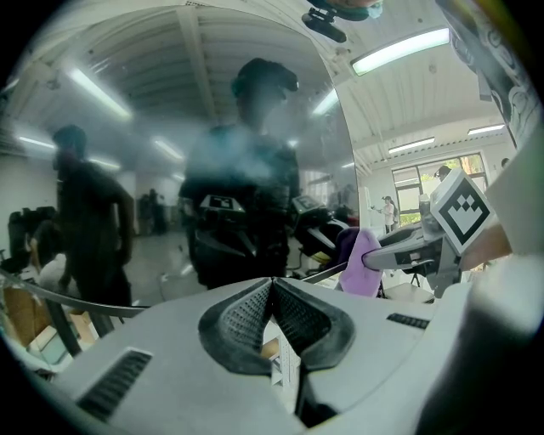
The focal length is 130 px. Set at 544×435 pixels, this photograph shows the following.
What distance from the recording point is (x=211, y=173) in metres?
0.127

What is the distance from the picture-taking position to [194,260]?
0.122 m

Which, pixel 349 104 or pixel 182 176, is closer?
pixel 182 176

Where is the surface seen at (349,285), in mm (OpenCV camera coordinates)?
(126, 115, 170)

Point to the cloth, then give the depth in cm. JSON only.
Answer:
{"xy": [358, 261], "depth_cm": 16.8}

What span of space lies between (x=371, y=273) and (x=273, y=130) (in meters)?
0.250

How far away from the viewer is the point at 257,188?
0.473 ft

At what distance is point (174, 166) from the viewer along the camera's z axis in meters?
0.116

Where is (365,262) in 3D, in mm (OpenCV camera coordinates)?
(140, 73, 157)

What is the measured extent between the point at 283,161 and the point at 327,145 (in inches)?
3.68

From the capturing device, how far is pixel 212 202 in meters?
0.128

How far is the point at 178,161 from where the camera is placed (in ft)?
0.383

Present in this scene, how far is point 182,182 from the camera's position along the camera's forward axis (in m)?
0.118

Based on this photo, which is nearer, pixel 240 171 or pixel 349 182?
pixel 240 171

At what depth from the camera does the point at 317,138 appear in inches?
7.06

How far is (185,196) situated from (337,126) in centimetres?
27.1

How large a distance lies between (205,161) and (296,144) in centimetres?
12.2

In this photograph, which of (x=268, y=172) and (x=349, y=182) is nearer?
(x=268, y=172)
